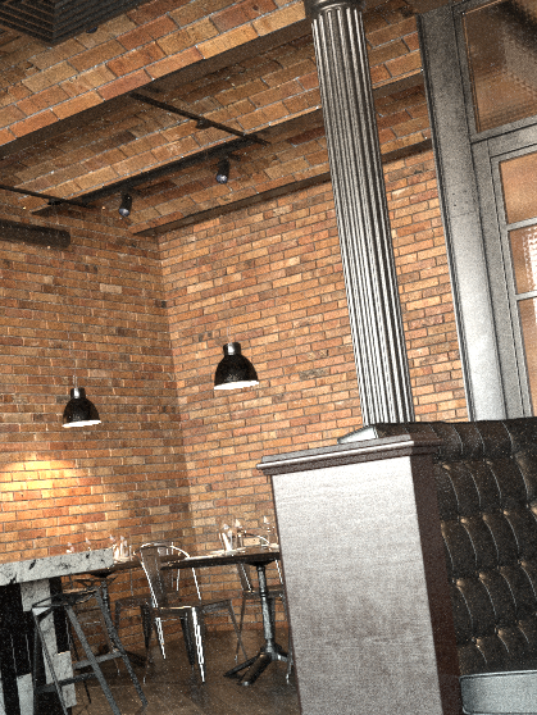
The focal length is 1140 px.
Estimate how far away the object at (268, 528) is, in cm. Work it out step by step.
Edge pixels: (266, 513), (269, 549)
True span ≈ 22.3 cm
Span in the image = √((269 - 266)² + (549 - 513)²) = 36 px
Distance = focal length · true span / span in the image = 1140 · 22.3 / 36 = 706.2 cm
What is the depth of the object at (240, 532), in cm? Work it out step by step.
Edge pixels: (237, 518), (239, 552)
True span ≈ 20.4 cm
Span in the image = √((239 - 237)² + (552 - 518)²) = 34 px
Distance = focal length · true span / span in the image = 1140 · 20.4 / 34 = 684.0 cm
